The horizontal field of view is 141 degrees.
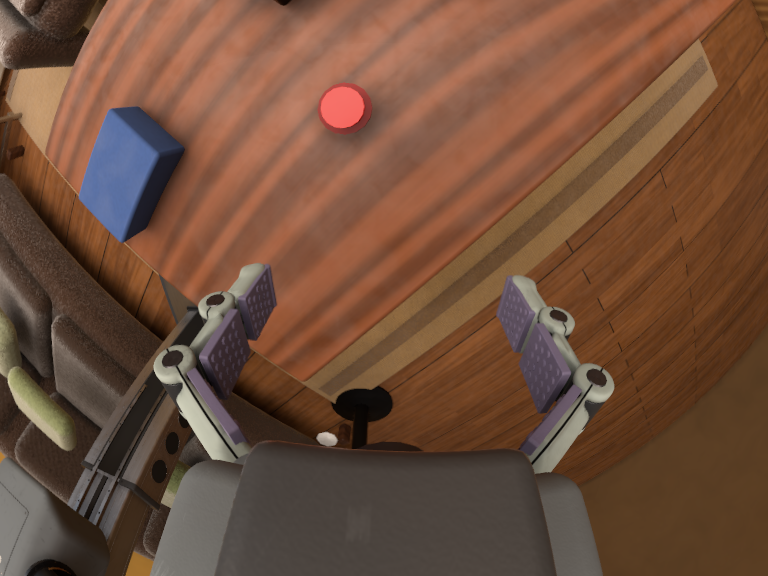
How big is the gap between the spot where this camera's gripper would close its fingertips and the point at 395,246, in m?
0.21

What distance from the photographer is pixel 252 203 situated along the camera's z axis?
31.6cm

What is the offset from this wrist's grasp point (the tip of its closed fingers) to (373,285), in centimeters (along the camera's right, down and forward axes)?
(-1.4, -0.3, 22.8)

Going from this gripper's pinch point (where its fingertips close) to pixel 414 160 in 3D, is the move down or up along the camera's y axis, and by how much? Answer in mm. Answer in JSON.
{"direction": "up", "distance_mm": 129}

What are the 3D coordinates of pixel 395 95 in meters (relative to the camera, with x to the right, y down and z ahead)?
(0.011, -0.187, 0.263)

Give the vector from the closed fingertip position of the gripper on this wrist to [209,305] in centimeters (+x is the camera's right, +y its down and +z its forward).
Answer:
(-6.7, 0.6, -3.7)

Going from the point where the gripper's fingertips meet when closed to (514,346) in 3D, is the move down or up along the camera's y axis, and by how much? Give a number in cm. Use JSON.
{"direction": "down", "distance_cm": 2.4}

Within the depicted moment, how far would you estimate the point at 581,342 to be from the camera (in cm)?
143.6

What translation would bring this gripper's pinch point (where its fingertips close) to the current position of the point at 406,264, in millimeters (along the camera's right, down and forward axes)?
(24, -27, 214)

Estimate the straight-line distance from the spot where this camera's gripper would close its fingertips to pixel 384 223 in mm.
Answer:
203

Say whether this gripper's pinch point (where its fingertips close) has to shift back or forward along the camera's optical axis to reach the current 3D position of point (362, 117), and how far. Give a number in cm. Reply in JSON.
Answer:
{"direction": "forward", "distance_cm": 10.3}

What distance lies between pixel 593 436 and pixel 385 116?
279.1 centimetres

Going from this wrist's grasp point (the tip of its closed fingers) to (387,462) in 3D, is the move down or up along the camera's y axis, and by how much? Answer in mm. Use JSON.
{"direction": "down", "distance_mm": 17}

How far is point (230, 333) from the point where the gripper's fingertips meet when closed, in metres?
0.07

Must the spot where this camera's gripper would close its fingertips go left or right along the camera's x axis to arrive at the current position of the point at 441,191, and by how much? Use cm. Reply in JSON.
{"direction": "right", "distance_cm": 5.8}

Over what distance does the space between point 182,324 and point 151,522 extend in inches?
49.97

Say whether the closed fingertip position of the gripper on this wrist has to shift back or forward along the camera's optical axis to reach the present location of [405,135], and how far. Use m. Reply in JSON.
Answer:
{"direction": "forward", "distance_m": 0.144}

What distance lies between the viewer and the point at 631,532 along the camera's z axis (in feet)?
5.55

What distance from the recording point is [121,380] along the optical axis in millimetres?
944

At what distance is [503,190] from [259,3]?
13.07 inches
